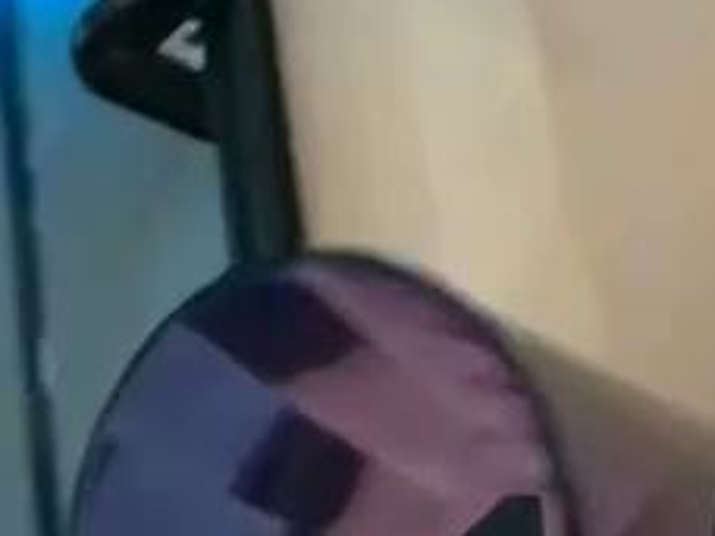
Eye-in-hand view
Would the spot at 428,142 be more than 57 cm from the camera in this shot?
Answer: No
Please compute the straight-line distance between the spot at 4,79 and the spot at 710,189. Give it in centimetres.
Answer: 192 cm
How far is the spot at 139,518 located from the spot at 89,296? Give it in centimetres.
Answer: 165 cm
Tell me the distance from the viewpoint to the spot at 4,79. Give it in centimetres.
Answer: 204 cm
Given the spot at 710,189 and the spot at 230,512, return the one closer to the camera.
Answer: The spot at 230,512
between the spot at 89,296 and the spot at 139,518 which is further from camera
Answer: The spot at 89,296
